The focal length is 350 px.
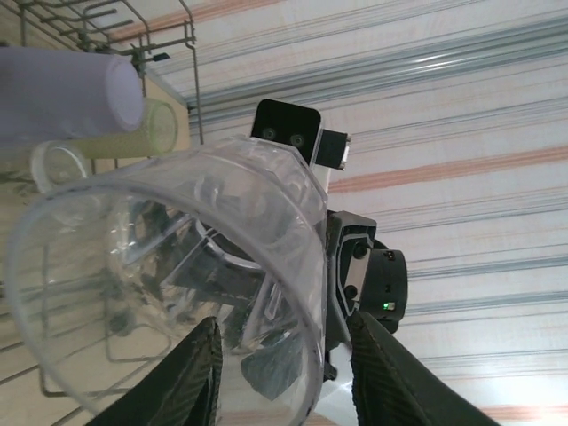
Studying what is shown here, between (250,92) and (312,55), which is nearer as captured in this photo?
(312,55)

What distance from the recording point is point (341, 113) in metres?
0.829

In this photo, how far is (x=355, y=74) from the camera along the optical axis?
0.808 meters

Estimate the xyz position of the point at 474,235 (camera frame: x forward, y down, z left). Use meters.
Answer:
(0.753, 0.054, -0.425)

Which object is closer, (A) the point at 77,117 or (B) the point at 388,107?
(A) the point at 77,117

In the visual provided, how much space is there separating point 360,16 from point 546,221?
57.3 centimetres

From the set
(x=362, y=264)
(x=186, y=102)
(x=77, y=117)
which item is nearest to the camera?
(x=362, y=264)

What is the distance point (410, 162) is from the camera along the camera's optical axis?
790mm

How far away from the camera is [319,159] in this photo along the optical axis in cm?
21.9

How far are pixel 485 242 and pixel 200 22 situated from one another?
0.725 metres

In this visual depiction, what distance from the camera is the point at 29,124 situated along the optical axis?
27.5 centimetres

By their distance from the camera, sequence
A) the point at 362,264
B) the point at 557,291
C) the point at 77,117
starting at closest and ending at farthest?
the point at 362,264 < the point at 77,117 < the point at 557,291

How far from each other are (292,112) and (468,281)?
70.7cm

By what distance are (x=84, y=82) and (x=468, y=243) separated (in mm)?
765

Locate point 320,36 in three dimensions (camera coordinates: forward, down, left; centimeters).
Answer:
(68.1, -34.4, -8.0)

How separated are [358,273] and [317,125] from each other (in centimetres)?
9.0

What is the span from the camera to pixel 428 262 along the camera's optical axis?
76.7cm

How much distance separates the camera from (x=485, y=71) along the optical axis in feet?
2.517

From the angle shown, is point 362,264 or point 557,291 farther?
point 557,291

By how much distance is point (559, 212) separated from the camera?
72.5 centimetres

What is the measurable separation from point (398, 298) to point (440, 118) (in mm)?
649

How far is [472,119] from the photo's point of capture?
2.522 ft

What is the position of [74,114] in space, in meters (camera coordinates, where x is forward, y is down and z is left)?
(0.272, -0.076, 0.163)
